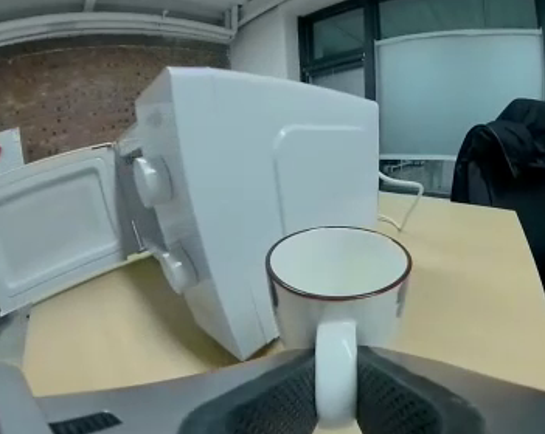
Depth of pixel 281,53 from the viewer? Use a full sentence.

The camera is separated from pixel 281,53 by 264 centimeters.

Distance of pixel 315,34 relative to pixel 281,53? Use a full sentence.

Measured in 3D, the distance from pixel 281,53 to pixel 315,34 is 56 centimeters.

What's the extra depth of pixel 315,34 beyond pixel 367,96? Use a full sentence.

Relative to the camera, pixel 315,34 is deeper than pixel 367,96 by 37 centimeters.

